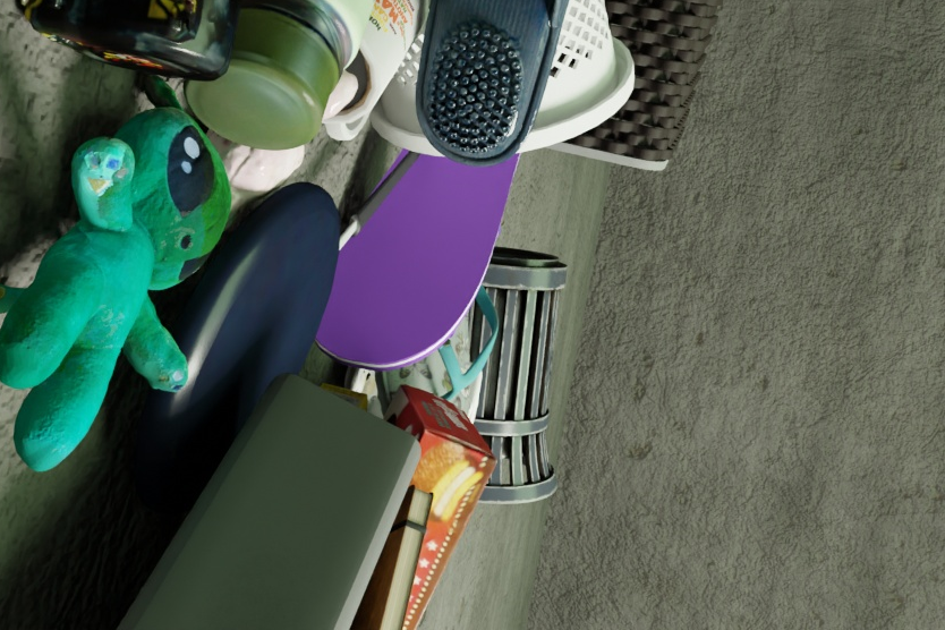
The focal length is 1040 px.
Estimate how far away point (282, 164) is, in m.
0.528
